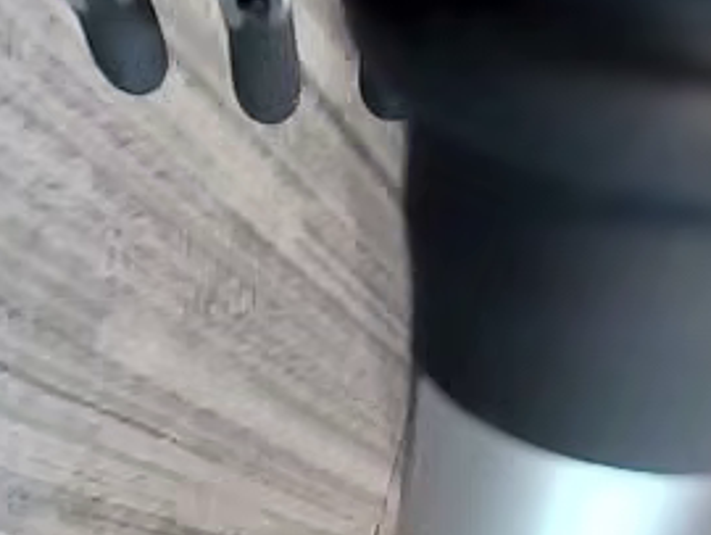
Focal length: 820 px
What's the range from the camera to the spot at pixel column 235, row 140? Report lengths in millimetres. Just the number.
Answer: 542
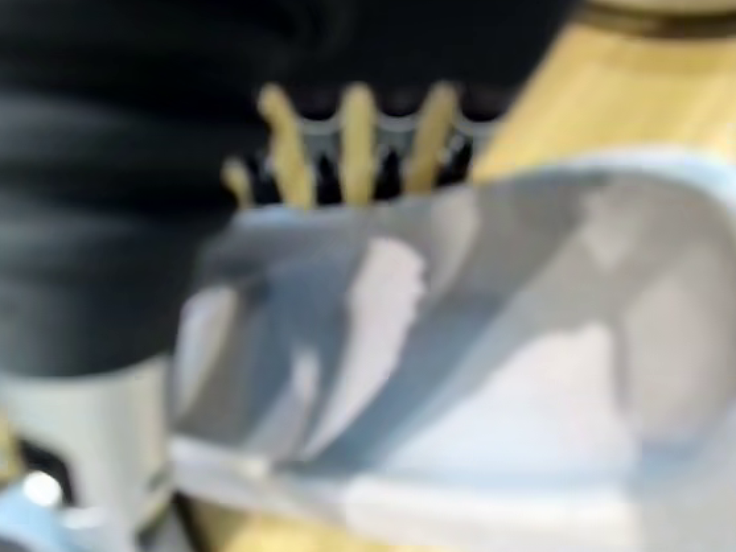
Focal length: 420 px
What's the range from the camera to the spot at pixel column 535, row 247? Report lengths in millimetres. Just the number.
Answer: 121
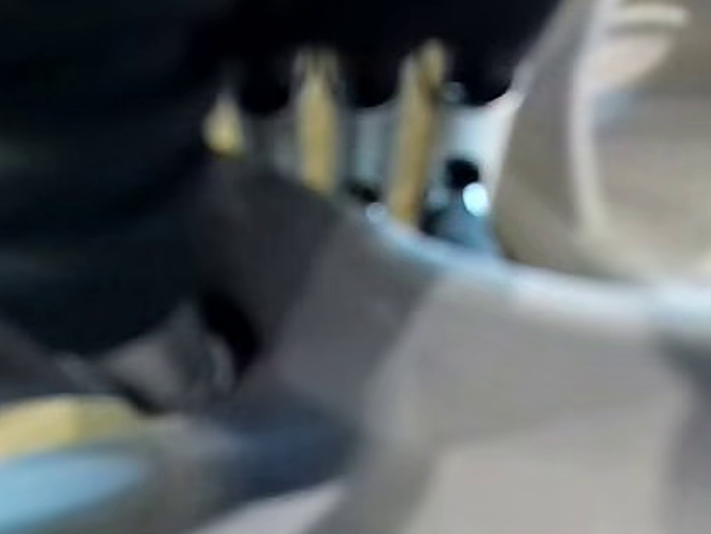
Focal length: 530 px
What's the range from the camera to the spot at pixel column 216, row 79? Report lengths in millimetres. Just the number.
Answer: 72
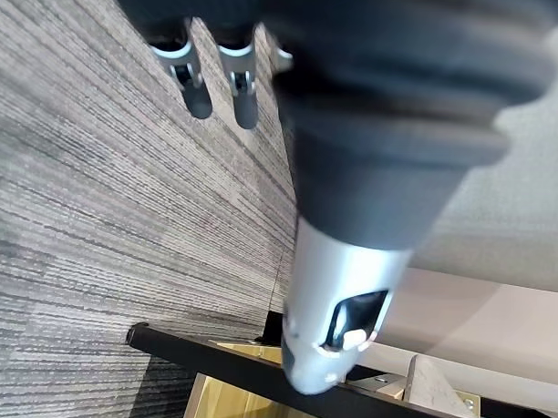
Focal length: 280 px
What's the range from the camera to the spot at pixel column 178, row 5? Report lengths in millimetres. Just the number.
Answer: 84
